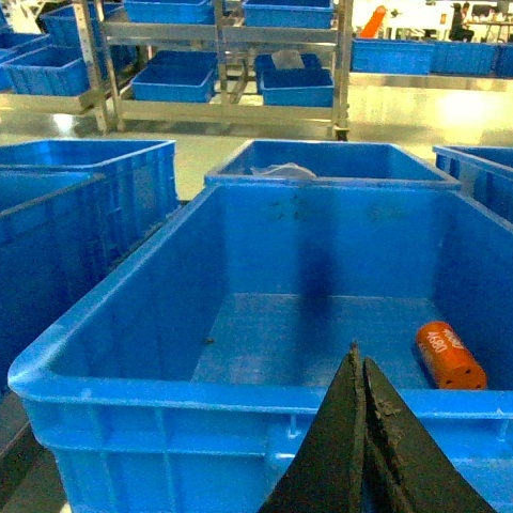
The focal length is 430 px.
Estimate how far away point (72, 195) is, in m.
0.507
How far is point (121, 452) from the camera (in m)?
0.176
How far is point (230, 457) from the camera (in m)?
0.179
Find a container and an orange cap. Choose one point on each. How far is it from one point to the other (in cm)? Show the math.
Container: pixel (171, 392), depth ≈ 16.5 cm
Orange cap: pixel (453, 368), depth ≈ 38.8 cm
Offset in the image plane ≈ 19.0 cm
Depth offset = 38.8 − 16.5 = 22.3 cm
Distance = √(offset in the image plane² + depth offset²) = √(19.0² + 22.3²) = 29.3 cm
